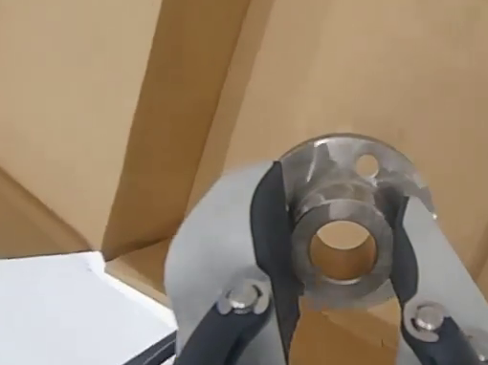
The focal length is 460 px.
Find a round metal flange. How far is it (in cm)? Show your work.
Position in the image: (336, 178)
Opposite edges: (350, 135), (370, 306)
Size in the image = sqrt((370 - 350)^2 + (306 - 135)^2) = 172 px
Real size: about 5.1 cm
Distance from the camera = focal length * real size / size in the image = 460 * 5.1 / 172 = 13.6 cm
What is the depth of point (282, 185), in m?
0.13
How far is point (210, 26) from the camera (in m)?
0.28
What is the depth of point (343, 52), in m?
0.28
